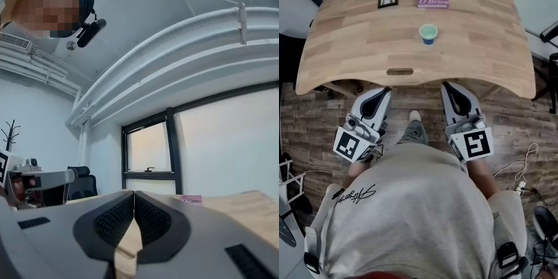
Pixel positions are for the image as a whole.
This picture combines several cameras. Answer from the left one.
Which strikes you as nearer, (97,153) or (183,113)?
(183,113)

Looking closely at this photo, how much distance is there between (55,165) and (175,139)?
227.6 centimetres

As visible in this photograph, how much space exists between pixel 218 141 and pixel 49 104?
10.345ft

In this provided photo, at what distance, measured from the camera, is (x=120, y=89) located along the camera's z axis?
115.8 cm

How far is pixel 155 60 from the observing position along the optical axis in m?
0.806

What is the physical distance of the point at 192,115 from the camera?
3.866ft

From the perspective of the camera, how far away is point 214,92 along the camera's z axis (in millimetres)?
951

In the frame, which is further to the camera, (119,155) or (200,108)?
(119,155)

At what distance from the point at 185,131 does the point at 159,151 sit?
44.9cm

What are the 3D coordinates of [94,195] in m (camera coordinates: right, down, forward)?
(-0.627, 0.792, 1.131)

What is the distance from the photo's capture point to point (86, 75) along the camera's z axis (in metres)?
1.913

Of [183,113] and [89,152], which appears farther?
[89,152]

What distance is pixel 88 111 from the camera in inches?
60.79

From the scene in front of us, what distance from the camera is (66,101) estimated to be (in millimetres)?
1968

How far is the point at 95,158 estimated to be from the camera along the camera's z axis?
1.749m

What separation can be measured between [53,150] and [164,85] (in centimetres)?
234.2

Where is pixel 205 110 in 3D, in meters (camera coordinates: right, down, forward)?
(0.851, -0.379, 1.079)
